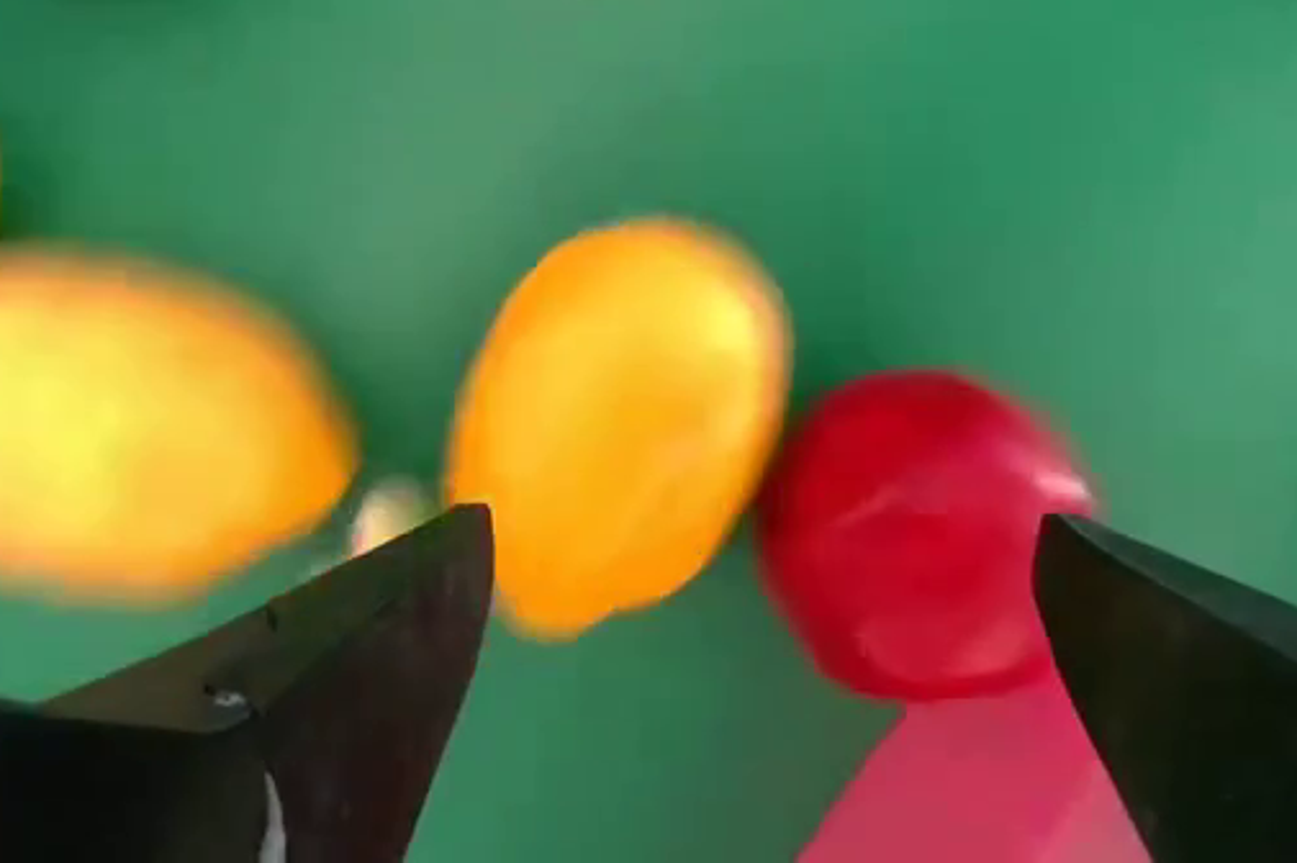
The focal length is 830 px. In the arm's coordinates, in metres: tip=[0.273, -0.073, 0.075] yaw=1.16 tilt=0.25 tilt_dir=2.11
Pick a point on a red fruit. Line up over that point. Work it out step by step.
Red fruit: pixel (920, 479)
Spot straight below the gripper: (695, 486)
Offset right in the picture ≈ 0.045 m
Offset up in the picture ≈ -0.002 m
Picture right, in the arm's axes = (cos(yaw), sin(yaw)) = (cos(1.16), sin(1.16)) = (0.399, 0.917)
Picture up, in the arm's axes = (-sin(yaw), cos(yaw)) = (-0.917, 0.399)
Move = offset right * picture right + offset up * picture up = 0.045 * (0.399, 0.917) + (-0.002) * (-0.917, 0.399) = (0.020, 0.040) m
Goal = tip + move = (0.273, -0.073) + (0.020, 0.040) = (0.293, -0.033) m
Length of the move = sqrt(0.020^2 + 0.040^2) = 0.045 m
Lined up before moving (within 0.02 m)? 0.045 >= 0.02, so no
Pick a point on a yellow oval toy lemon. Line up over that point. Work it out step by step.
Yellow oval toy lemon: pixel (622, 401)
Spot straight below the gripper: (695, 486)
Offset right in the picture ≈ -0.012 m
Offset up in the picture ≈ 0.015 m
Picture right, in the arm's axes = (cos(yaw), sin(yaw)) = (cos(1.16), sin(1.16)) = (0.399, 0.917)
Picture up, in the arm's axes = (-sin(yaw), cos(yaw)) = (-0.917, 0.399)
Move = offset right * picture right + offset up * picture up = -0.012 * (0.399, 0.917) + 0.015 * (-0.917, 0.399) = (-0.019, -0.005) m
Goal = tip + move = (0.273, -0.073) + (-0.019, -0.005) = (0.254, -0.078) m
Length of the move = sqrt((-0.019)^2 + (-0.005)^2) = 0.01965 m
Lined up before moving (within 0.02 m)? 0.01965 < 0.02, so yes
